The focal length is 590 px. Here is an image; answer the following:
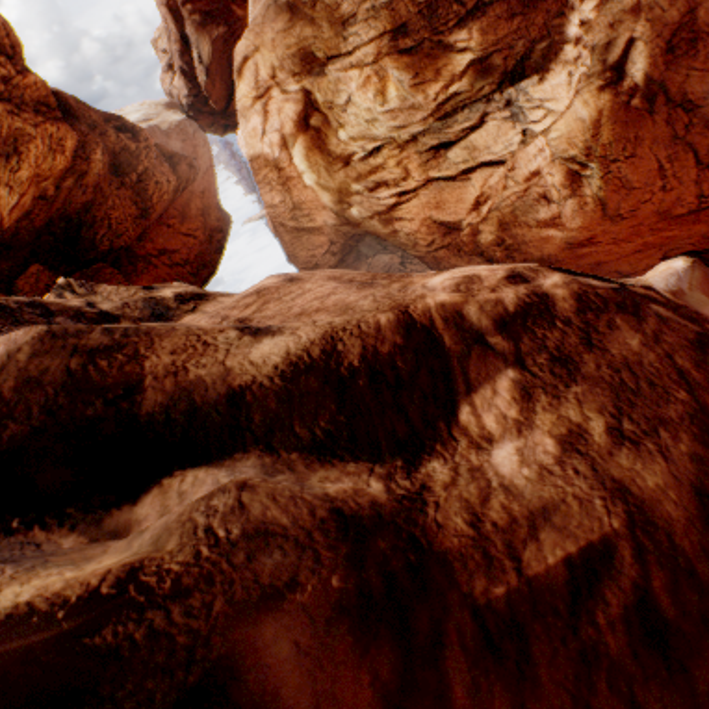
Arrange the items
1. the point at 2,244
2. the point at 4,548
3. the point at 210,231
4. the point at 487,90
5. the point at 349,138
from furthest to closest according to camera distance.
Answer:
1. the point at 210,231
2. the point at 2,244
3. the point at 349,138
4. the point at 487,90
5. the point at 4,548

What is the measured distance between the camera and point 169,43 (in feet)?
161

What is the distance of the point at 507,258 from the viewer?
23841 mm

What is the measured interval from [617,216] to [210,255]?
1311 inches

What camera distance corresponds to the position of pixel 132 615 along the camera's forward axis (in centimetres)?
346

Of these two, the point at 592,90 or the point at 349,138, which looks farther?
the point at 349,138

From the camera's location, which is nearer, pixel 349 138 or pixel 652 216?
pixel 652 216

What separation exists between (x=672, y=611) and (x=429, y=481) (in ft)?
6.26

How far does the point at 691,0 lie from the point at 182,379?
22.5 metres

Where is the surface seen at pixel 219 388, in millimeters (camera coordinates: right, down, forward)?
(-1171, 273, 5285)

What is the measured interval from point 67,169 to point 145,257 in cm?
973

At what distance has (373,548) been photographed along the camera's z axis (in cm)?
418

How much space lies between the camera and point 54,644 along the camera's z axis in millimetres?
3285

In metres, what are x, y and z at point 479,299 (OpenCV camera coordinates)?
(1.33, -0.60, 6.21)

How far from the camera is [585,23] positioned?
20.5 meters

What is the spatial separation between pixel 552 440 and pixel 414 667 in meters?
2.22

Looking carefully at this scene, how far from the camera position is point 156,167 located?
37.8 meters

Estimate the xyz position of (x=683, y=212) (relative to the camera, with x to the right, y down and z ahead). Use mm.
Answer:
(12247, -5333, 21331)

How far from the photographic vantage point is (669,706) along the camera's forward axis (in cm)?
415

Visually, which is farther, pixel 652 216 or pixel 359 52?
pixel 359 52

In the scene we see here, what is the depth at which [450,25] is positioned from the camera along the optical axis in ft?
72.8

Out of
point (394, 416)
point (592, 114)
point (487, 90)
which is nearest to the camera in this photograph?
point (394, 416)

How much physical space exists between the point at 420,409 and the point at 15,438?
339 centimetres
